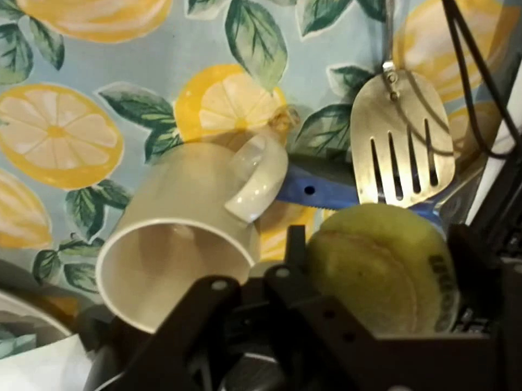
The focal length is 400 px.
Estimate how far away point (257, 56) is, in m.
0.243
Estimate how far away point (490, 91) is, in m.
0.262
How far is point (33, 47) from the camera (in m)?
0.230
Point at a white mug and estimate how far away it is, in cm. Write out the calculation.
Location: (184, 179)
Edge pixels: (135, 327), (249, 139)
Span in pixels = sqrt((249 - 135)**2 + (327 - 139)**2) = 220 px
True span ~ 12.8 cm
Depth = focal length * true span / span in pixels = 400 * 12.8 / 220 = 23.3 cm
